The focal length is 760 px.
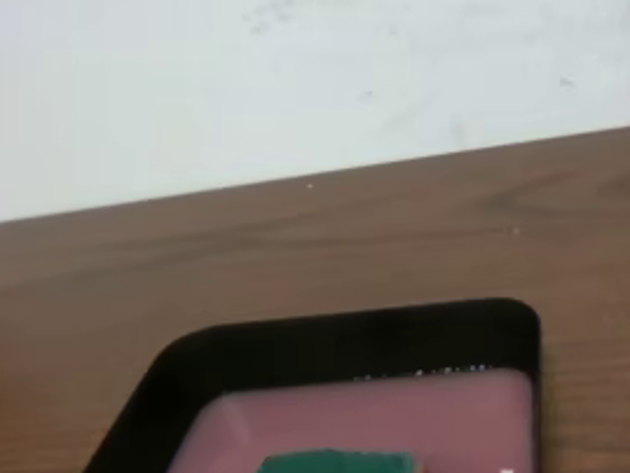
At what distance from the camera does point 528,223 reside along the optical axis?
48.0cm

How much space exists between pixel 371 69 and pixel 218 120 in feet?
0.432

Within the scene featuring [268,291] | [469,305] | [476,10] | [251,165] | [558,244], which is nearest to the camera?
[469,305]

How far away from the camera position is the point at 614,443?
30.1 centimetres

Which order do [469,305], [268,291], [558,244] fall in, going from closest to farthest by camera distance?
[469,305]
[558,244]
[268,291]

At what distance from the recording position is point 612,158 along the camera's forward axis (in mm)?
527

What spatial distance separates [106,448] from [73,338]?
191mm

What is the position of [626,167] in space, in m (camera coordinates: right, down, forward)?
(0.218, -0.049, 0.507)

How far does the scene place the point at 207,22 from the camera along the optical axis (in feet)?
1.944

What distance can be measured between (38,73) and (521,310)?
0.462 metres

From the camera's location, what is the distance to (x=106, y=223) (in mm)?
675

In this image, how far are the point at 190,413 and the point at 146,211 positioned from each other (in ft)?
1.013

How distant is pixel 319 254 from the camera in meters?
0.524

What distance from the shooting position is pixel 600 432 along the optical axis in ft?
1.013

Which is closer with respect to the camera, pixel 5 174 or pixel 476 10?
pixel 476 10

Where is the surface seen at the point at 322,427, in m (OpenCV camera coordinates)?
(0.004, 0.091, 0.362)

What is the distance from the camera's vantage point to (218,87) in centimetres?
61.8

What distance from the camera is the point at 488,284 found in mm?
432

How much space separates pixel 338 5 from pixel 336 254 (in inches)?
7.29

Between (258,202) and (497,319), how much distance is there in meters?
0.318

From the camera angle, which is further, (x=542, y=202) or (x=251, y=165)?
(x=251, y=165)

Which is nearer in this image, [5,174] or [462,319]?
[462,319]

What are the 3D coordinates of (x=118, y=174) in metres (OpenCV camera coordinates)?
(-0.160, -0.051, 0.679)
